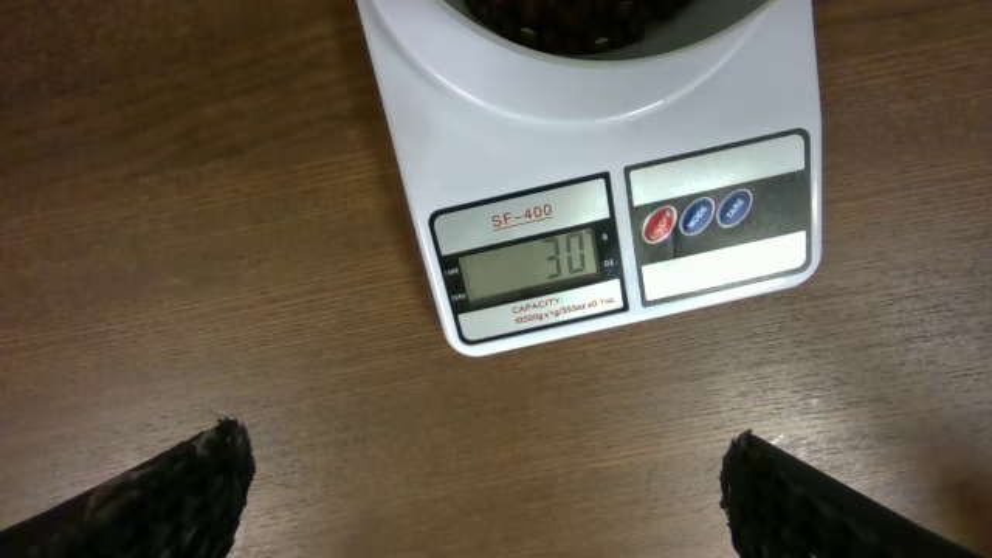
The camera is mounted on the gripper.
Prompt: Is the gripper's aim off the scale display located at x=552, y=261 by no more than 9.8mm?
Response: no

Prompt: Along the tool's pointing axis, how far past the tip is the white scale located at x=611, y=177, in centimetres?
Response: 11.1

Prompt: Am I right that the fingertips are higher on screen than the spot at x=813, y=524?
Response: yes

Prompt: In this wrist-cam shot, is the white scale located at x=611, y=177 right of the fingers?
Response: yes

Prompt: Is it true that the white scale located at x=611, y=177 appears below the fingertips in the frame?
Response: no

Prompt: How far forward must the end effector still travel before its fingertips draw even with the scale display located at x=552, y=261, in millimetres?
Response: 106

